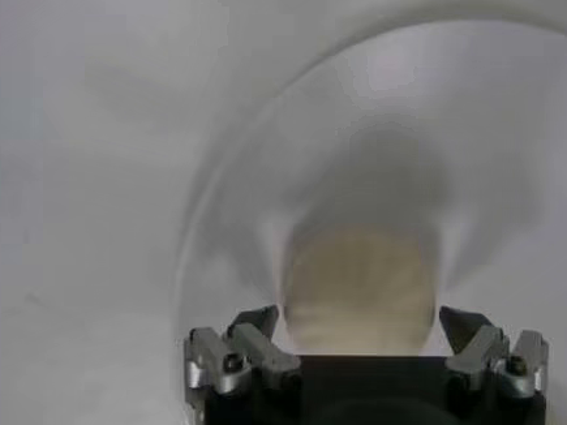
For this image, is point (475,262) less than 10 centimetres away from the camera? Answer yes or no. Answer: No
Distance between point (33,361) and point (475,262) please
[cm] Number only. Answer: 25.8
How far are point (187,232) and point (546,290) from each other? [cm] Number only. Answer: 21.3
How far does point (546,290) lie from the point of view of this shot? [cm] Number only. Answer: 23.5
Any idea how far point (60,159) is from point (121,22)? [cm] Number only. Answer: 8.2
